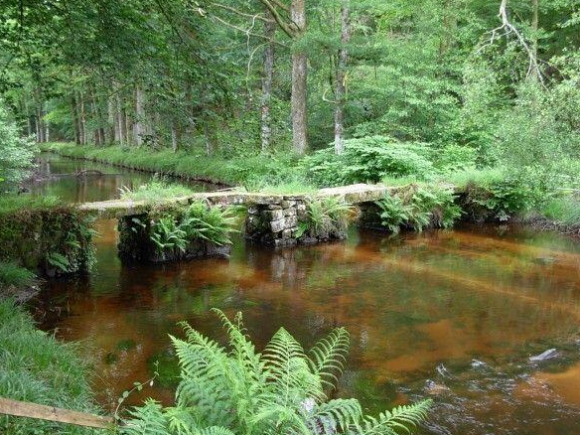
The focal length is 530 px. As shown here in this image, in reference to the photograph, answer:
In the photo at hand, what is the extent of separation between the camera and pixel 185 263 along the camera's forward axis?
10.2 meters

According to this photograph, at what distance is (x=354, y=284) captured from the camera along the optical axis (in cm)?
904

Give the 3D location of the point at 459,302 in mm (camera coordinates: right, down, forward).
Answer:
(2607, 1307, 8173)

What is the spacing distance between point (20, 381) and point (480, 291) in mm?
7054

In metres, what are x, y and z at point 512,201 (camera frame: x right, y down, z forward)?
(6.14, -0.45, 14.62)

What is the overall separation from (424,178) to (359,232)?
271cm

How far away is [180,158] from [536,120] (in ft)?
54.4

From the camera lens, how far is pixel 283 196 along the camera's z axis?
1175cm

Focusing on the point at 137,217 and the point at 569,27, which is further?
the point at 569,27

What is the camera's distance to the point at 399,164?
14807 millimetres

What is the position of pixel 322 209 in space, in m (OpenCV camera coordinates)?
(0.74, -0.19, 12.15)

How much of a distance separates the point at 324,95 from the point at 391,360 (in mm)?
14680

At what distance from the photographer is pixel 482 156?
1840 cm

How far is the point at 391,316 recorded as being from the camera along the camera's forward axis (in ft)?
24.5

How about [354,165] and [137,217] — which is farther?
[354,165]

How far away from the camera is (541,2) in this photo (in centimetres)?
2093

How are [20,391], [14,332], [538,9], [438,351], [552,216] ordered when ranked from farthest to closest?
[538,9] → [552,216] → [438,351] → [14,332] → [20,391]

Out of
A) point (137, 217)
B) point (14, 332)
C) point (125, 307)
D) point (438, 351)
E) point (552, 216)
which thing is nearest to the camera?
point (14, 332)

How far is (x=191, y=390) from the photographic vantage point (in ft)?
11.6

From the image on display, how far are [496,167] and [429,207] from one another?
3.98 m

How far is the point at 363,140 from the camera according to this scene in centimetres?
1520

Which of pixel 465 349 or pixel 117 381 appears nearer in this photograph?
pixel 117 381

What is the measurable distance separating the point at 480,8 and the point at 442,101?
9.76 metres
